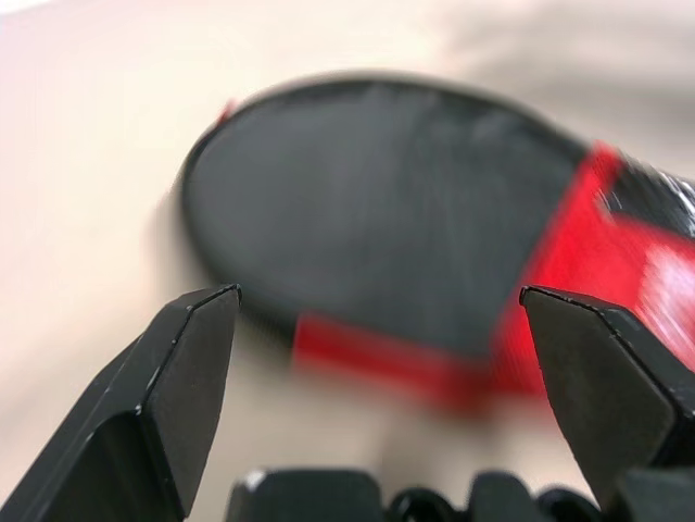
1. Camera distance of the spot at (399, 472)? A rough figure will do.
11 centimetres
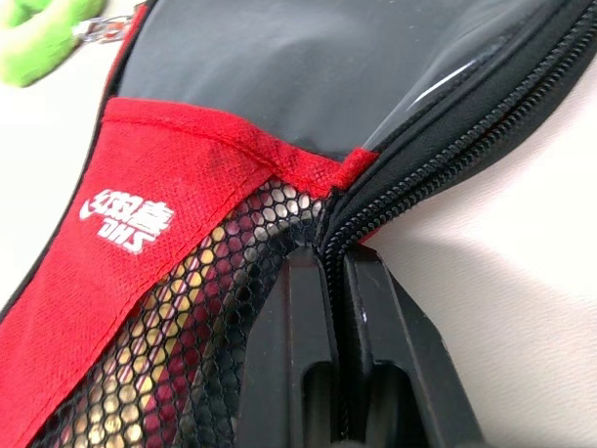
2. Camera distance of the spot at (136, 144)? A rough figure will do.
12 centimetres
